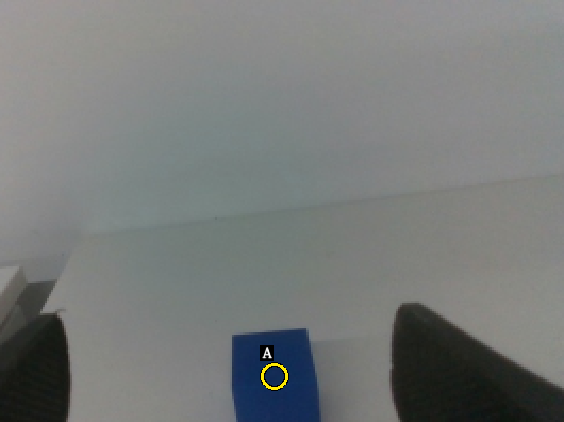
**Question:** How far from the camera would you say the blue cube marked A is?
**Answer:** Somewhere near 31.6 centimetres.

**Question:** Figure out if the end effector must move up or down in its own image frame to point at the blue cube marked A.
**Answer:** Move the hand down.

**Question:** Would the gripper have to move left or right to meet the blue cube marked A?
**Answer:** The answer is right.

